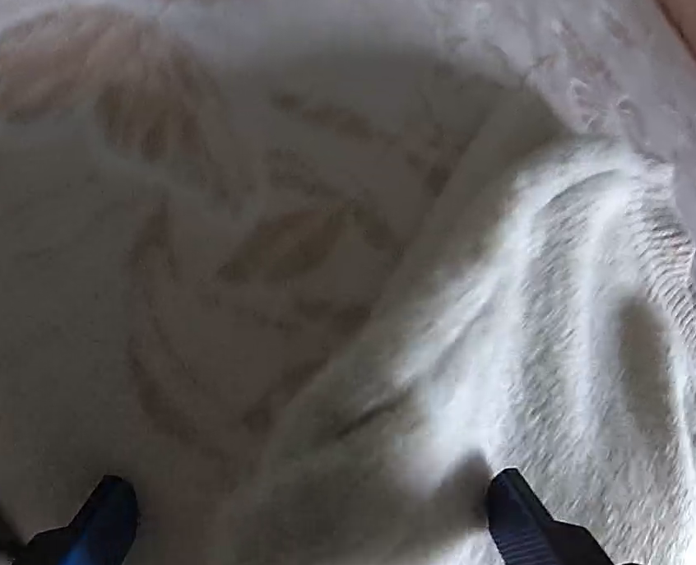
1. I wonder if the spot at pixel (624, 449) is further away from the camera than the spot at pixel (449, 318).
yes
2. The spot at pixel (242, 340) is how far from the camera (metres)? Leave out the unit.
0.118
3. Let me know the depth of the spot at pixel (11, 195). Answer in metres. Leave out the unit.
0.099
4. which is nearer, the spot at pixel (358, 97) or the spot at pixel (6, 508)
spot at pixel (6, 508)
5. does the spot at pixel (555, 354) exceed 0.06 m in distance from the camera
yes
